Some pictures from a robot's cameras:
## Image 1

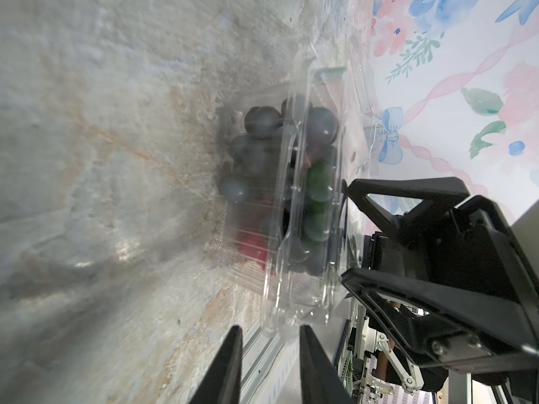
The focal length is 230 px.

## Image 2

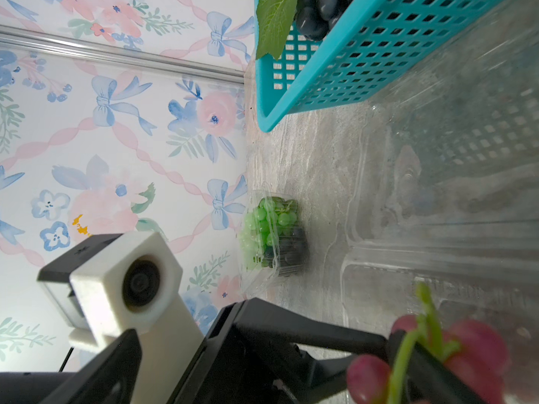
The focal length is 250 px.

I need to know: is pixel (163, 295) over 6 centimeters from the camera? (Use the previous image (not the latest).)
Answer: Yes.
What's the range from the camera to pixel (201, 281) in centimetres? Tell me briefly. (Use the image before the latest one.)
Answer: Depth: 13.7 centimeters.
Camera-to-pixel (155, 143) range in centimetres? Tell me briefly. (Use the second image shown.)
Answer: 74.1 centimeters, roughly.
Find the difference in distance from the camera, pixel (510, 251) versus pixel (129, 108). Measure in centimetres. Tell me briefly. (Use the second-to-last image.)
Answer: 3.3 centimeters.
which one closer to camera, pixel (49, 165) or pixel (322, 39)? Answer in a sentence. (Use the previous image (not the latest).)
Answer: That would be pixel (49, 165).
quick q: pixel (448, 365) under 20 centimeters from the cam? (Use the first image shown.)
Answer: Yes.
